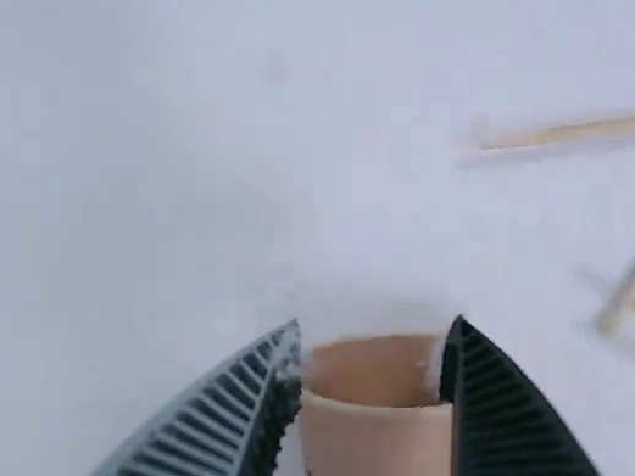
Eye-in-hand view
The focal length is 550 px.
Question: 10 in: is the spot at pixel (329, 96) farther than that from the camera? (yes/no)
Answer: no

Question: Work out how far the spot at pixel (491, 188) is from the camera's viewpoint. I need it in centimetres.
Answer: 19.0

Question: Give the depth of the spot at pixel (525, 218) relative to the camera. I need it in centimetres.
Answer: 18.9

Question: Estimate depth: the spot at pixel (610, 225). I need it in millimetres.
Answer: 184

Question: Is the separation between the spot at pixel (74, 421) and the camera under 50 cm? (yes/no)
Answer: yes

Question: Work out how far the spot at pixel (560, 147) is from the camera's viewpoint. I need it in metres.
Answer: 0.185

